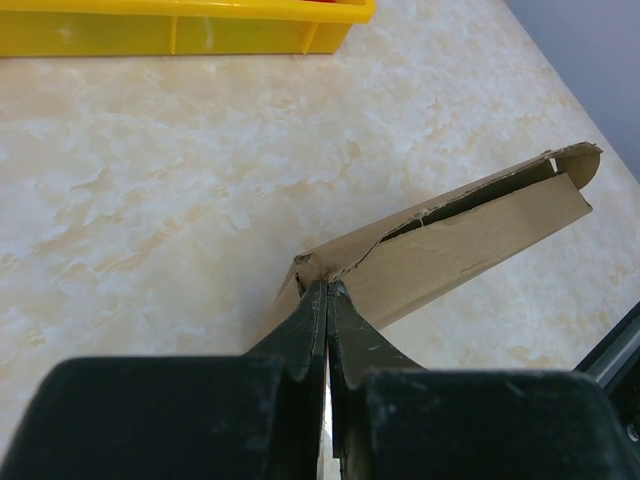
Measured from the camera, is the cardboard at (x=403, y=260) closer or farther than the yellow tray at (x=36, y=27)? closer
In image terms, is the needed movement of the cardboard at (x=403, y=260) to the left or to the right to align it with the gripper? left
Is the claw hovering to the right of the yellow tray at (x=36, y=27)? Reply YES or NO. YES
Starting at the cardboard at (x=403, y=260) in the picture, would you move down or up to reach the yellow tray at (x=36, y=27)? up
